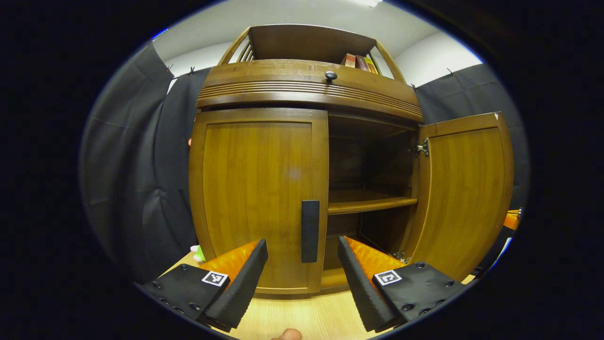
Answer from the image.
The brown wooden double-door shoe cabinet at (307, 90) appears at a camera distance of 27.0 centimeters.
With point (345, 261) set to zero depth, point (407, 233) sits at 27.1 centimeters.
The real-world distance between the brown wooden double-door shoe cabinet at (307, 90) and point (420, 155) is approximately 39.1 centimeters.
